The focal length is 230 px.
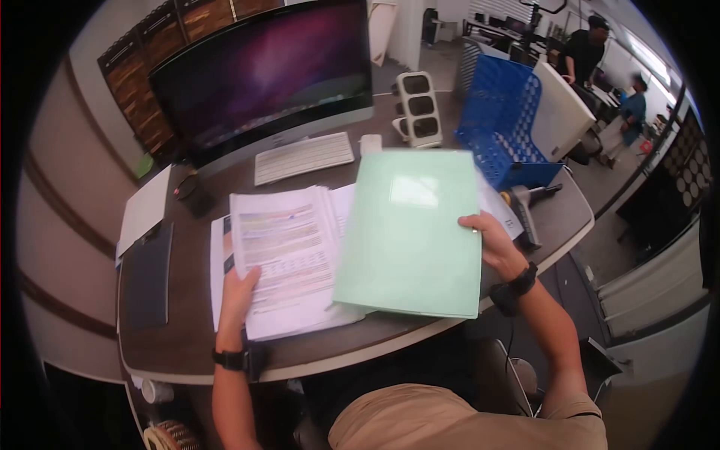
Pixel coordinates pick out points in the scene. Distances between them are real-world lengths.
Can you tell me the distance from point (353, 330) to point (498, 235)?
0.31 m

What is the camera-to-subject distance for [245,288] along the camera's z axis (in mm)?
378

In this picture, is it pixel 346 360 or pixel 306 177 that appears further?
pixel 306 177

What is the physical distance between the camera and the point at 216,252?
0.47 metres

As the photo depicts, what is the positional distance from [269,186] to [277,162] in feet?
0.25

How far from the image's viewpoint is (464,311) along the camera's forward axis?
333 millimetres

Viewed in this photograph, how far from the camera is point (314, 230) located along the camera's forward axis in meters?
0.47

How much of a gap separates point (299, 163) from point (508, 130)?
644 millimetres

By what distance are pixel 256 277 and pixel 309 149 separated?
398 millimetres

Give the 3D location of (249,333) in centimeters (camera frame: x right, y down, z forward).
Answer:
(-21.7, 17.8, 35.3)

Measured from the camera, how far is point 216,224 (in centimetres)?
51.3

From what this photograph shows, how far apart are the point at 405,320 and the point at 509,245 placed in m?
0.24

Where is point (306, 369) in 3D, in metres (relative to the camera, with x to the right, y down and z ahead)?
(-0.120, 0.259, 0.379)

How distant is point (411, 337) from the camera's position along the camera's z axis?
408mm

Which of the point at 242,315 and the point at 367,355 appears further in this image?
the point at 367,355

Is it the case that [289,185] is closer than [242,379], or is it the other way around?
[242,379]

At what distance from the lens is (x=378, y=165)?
46.5 cm

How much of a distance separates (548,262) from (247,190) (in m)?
0.85

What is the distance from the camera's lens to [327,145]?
0.62m

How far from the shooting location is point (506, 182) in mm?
489

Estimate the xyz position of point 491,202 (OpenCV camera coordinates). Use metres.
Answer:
(0.324, -0.087, 0.539)
